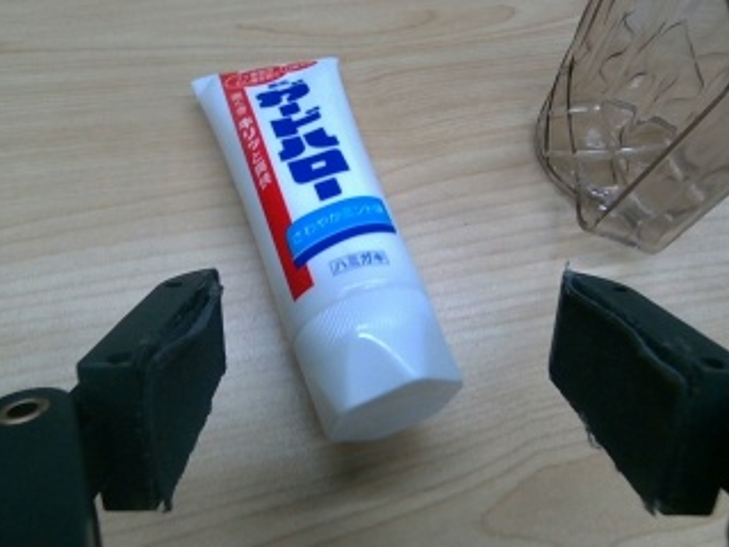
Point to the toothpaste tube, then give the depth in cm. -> 333,245, 12.9 cm
